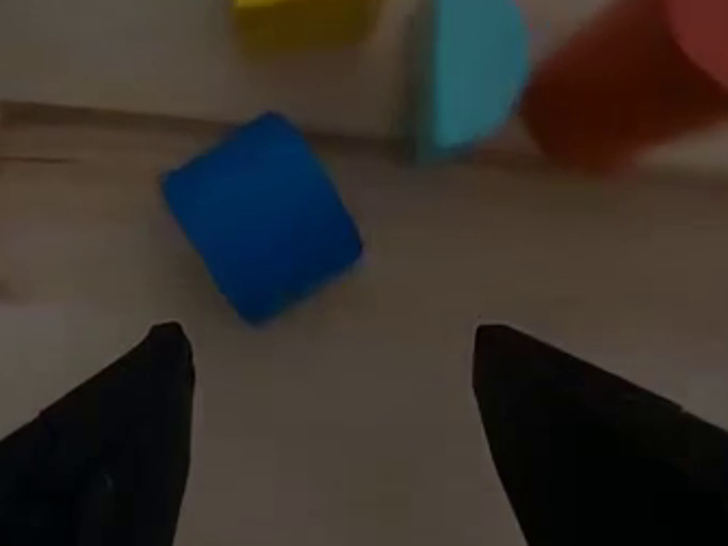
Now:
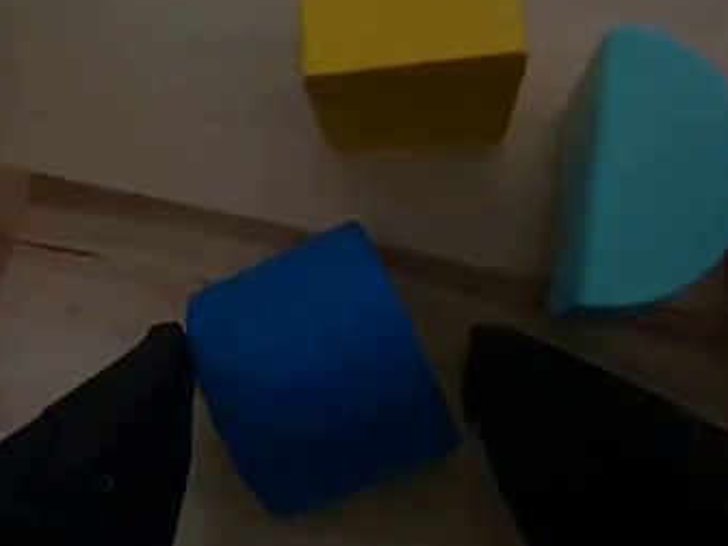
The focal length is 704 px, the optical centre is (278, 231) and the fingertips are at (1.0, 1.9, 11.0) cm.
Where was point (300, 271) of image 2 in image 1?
[243, 156]
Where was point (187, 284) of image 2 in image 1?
[152, 175]
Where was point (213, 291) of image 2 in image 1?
[178, 177]
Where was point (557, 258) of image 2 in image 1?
[417, 125]
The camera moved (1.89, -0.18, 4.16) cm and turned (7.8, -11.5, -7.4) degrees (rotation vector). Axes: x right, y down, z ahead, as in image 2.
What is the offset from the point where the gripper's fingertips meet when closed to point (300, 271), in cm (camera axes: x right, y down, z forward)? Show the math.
Match in image 1: (243, 156)
Lens distortion: small
With the camera's turn undone = (243, 156) rotated by (-7.8, 11.5, 7.4) degrees = (389, 257)
Shift in x = 389 − 300 = 89 px
Pixels from centre = 389 − 278 = 111 px
Depth = (focal length × move right − pixels from centre × move ahead) ÷ shift = (704 × 1.89 − 111 × 4.16) ÷ 89 = (1330.56 − 461.76) ÷ 89 = 868.8 ÷ 89 = 9.8 cm
Right of the camera = (x − centre x) × depth ÷ focal length = (300 − 278) × 9.8 ÷ 704 = 0.3 cm
Down from the camera = (y − centre y) × depth ÷ focal length = (271 − 231) × 9.8 ÷ 704 = 0.6 cm
Offset = (right, down, depth) − fingertips = (0.3, 0.6, 9.8) − (1.0, 1.9, 11.0) = (-0.7, -1.3, -1.2) cm
Would closing now pinch that exact spot? maybe
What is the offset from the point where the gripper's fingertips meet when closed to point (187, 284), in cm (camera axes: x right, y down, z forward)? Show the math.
Match in image 1: (152, 175)
Lens distortion: small
With the camera's turn undone = (152, 175) rotated by (-7.8, 11.5, 7.4) degrees = (297, 265)
Shift in x = 297 − 187 = 110 px
Pixels from centre = 297 − 278 = 19 px
Depth = (focal length × move right − pixels from centre × move ahead) ÷ shift = (704 × 1.89 − 19 × 4.16) ÷ 110 = (1330.56 − 79.04) ÷ 110 = 1251.52 ÷ 110 = 11.4 cm
Right of the camera = (x − centre x) × depth ÷ focal length = (187 − 278) × 11.4 ÷ 704 = -1.5 cm
Down from the camera = (y − centre y) × depth ÷ focal length = (284 − 231) × 11.4 ÷ 704 = 0.9 cm
Offset = (right, down, depth) − fingertips = (-1.5, 0.9, 11.4) − (1.0, 1.9, 11.0) = (-2.5, -1.0, 0.4) cm
Would closing now pinch that exact spot? maybe
